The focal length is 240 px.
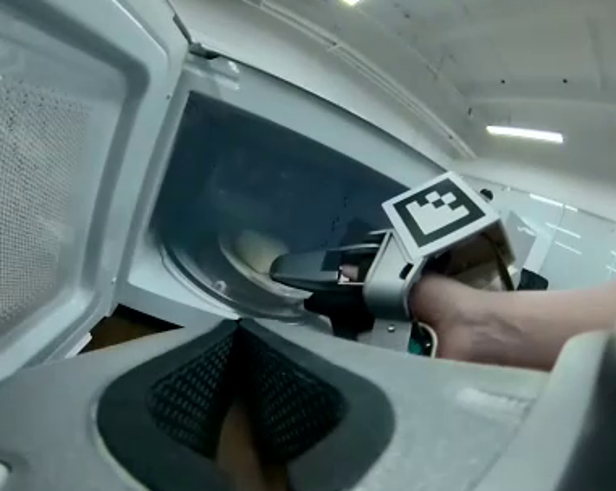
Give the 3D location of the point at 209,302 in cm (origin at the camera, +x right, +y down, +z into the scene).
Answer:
(-9.5, 6.0, 22.9)

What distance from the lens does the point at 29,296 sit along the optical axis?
0.079 meters

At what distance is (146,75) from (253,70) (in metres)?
0.086

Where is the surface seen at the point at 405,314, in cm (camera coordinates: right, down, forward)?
(6.7, 4.7, 17.1)

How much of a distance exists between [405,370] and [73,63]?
0.165m

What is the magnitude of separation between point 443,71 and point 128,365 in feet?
15.715

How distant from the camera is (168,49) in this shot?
9.6 cm

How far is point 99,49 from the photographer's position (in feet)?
0.180

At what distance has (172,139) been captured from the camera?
0.157 m

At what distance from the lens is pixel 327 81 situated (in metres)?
3.114

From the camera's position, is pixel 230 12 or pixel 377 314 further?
pixel 230 12

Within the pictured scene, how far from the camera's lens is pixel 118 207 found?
127mm

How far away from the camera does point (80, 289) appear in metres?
0.125

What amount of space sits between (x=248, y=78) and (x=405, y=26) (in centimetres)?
418.2

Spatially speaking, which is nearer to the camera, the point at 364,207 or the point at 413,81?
the point at 364,207

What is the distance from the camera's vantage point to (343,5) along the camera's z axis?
2.373m

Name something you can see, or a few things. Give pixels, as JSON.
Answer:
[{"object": "dish", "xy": [254, 252]}]

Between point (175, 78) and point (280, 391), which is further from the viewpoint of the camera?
point (175, 78)
